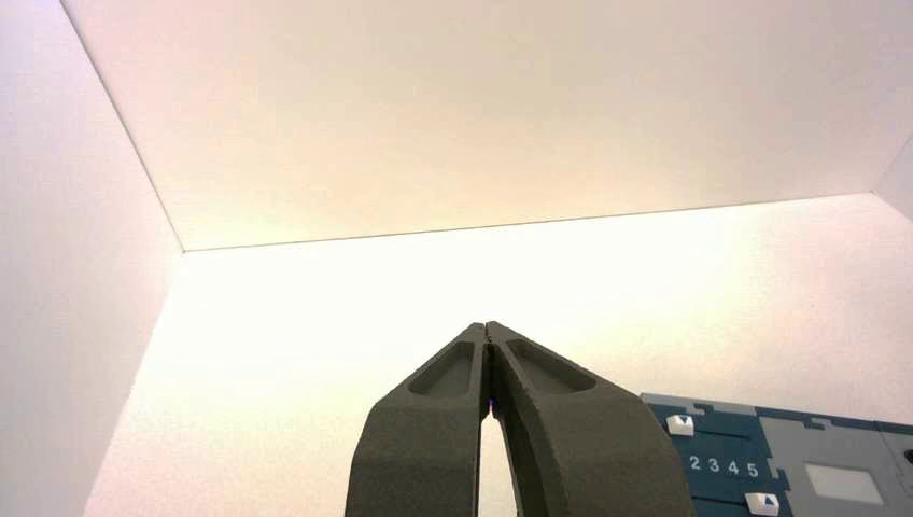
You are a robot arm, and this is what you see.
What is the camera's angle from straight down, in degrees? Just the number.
46
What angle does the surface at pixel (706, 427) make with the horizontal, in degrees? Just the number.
1
